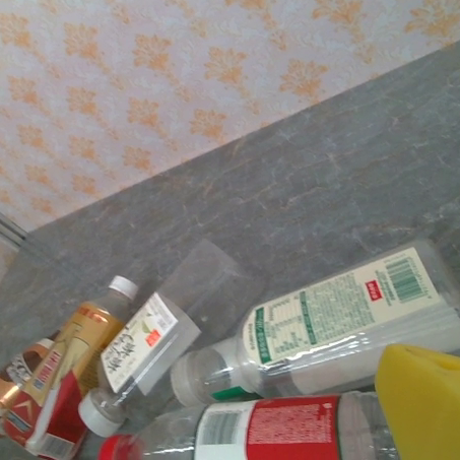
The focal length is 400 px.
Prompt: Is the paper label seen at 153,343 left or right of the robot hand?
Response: left

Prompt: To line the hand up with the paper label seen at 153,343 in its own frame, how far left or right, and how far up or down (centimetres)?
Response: 2.1 cm to the left; 17.3 cm down

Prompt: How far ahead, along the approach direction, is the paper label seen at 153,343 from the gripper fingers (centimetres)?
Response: 18.4 cm

